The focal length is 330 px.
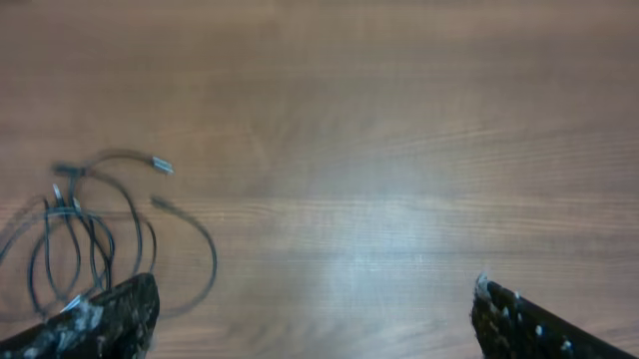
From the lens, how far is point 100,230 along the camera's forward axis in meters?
0.440

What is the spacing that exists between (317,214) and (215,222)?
14.0cm

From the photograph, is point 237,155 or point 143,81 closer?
point 237,155

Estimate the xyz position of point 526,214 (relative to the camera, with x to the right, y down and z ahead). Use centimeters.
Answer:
(28.9, 4.9, 45.2)

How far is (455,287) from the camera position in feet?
1.373

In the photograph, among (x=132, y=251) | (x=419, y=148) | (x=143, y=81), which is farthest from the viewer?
(x=143, y=81)

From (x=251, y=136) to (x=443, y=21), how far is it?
398 millimetres

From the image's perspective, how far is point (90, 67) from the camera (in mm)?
534

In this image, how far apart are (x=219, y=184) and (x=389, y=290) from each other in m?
0.275

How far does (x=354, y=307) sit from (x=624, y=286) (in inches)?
13.92

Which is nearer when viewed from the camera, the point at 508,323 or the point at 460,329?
the point at 508,323

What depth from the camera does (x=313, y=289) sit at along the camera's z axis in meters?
0.417

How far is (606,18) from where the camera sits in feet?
1.890

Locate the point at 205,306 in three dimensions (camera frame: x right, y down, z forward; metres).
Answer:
(-0.146, 0.160, 0.408)

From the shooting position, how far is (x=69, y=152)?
481mm

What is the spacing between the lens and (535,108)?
0.511 metres

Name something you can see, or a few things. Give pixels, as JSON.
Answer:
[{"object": "cables", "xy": [91, 234]}]

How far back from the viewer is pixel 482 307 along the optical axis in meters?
0.091
